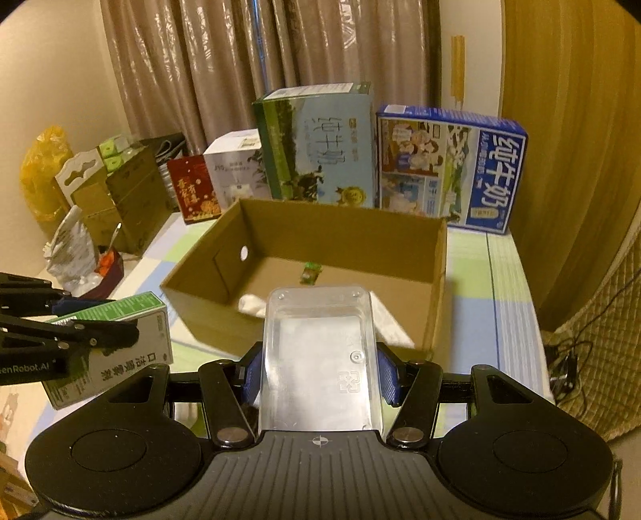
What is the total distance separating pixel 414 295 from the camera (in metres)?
0.46

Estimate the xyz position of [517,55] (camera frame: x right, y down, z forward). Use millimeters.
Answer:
(376, -420, 356)

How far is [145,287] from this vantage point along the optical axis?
1.778ft

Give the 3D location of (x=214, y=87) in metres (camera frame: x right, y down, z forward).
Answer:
(-0.545, -0.977, 1.259)

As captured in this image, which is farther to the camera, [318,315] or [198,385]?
[318,315]

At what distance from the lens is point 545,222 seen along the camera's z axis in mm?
580

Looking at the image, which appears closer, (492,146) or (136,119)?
(492,146)

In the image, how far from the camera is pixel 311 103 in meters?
0.43

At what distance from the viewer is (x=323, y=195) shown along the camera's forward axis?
22.26 inches

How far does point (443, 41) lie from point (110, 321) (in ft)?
4.54

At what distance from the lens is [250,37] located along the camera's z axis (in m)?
1.03

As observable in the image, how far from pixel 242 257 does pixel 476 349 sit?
1.351ft

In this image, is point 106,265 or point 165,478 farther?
point 106,265

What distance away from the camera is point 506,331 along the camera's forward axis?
1.263 ft

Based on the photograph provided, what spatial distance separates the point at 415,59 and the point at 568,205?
3.055 feet

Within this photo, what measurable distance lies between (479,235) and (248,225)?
450 mm

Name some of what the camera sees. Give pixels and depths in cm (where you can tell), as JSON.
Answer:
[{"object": "green carton", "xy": [151, 340], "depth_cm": 19.0}, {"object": "clear plastic container", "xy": [318, 356]}]

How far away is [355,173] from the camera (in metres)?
0.52
